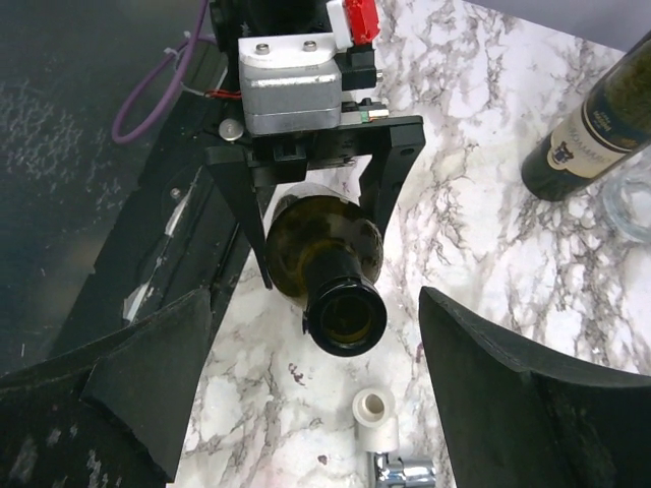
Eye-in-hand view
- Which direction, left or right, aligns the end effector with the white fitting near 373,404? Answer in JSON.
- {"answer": "right"}
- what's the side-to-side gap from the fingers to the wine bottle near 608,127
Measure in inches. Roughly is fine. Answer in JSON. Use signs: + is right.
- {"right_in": 11}
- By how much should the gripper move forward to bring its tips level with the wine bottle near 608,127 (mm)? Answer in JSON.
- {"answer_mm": 240}
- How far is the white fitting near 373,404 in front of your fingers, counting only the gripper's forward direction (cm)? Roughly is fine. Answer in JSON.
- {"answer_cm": 4}
